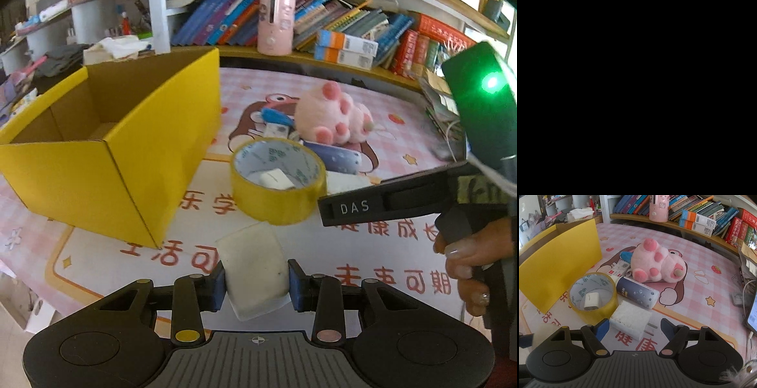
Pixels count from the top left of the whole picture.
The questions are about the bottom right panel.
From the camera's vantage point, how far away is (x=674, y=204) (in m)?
0.352

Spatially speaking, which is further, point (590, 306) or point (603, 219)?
point (603, 219)

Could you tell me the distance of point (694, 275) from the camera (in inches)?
9.57

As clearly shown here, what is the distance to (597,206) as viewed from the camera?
1.791 feet

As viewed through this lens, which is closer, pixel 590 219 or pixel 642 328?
pixel 642 328

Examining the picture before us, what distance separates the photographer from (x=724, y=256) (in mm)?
345

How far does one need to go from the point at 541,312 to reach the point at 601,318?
0.167 meters

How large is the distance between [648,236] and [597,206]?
1.693ft

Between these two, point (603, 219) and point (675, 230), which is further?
point (603, 219)

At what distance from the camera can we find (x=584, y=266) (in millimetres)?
244

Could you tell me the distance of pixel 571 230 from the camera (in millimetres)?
166

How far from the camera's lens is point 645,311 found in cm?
16.0

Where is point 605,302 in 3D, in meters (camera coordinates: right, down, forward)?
(-0.052, 0.015, 0.197)

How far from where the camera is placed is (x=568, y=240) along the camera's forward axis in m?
0.173

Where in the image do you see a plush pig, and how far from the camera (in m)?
[657,264], 0.183 m

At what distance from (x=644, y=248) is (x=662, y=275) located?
0.189 ft

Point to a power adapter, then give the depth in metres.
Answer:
[630,322], 0.149 metres

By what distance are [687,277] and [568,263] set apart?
269 mm

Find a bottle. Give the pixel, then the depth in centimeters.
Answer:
[638, 294], 17.6 centimeters

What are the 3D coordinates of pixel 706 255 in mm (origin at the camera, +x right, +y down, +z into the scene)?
(246, -132, 306)
